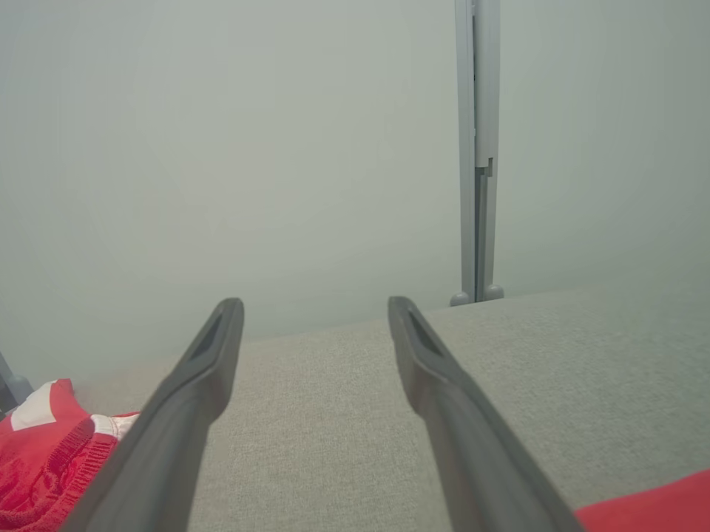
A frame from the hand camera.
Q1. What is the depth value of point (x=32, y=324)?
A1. 26.1 inches or so.

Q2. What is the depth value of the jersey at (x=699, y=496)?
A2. 8.3 inches or so.

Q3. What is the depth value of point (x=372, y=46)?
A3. 23.7 inches or so.

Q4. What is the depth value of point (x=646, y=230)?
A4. 31.7 inches or so.

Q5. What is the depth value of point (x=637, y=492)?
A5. 8.5 inches or so.

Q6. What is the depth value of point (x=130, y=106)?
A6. 22.2 inches or so.

